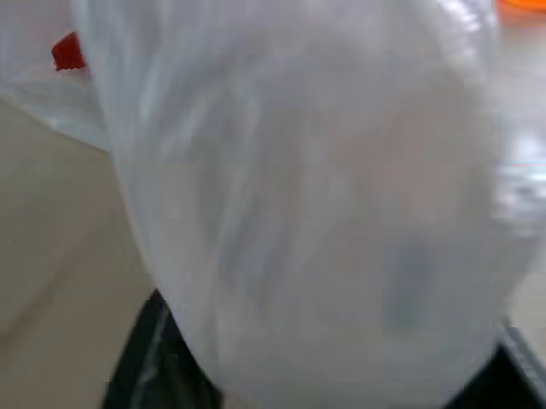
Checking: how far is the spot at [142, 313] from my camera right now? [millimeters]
66 mm
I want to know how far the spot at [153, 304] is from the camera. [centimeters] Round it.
7 cm
